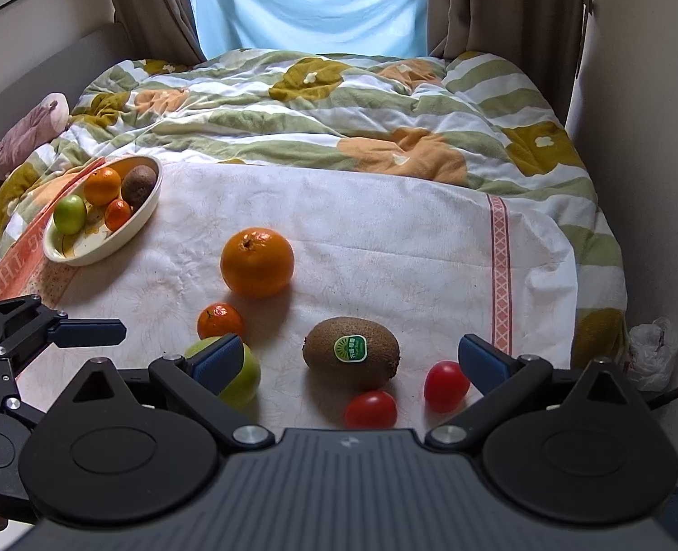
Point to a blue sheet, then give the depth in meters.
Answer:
(307,14), 1.171 meters

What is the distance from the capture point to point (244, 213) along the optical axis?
34.9 centimetres

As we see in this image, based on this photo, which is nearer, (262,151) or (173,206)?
(173,206)

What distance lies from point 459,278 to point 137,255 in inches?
13.00

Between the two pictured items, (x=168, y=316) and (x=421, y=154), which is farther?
(x=421, y=154)

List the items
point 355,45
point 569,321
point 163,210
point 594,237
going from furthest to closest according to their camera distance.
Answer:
point 355,45
point 594,237
point 163,210
point 569,321

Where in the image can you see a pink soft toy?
(30, 130)

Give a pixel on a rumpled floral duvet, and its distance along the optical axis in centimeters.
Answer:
[343, 114], 77.3 centimeters

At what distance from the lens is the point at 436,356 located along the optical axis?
9.39 inches

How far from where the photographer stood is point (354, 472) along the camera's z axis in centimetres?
4.9

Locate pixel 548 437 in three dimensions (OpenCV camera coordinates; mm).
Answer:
(40, 32, 50)

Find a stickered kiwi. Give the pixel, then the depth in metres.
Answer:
(351,353), 0.207 metres

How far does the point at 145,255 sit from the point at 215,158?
0.536 metres

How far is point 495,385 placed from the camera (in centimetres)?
9.7

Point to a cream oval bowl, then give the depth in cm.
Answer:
[135,225], 32.2 cm

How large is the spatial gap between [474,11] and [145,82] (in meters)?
1.295

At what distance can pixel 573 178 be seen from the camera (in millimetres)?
538

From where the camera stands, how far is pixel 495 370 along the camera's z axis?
98mm

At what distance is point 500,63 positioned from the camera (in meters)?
0.800

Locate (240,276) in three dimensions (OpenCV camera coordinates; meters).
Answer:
(-0.076, 0.001, 0.254)

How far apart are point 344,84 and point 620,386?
0.925 m

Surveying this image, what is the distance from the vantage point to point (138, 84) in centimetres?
106.7
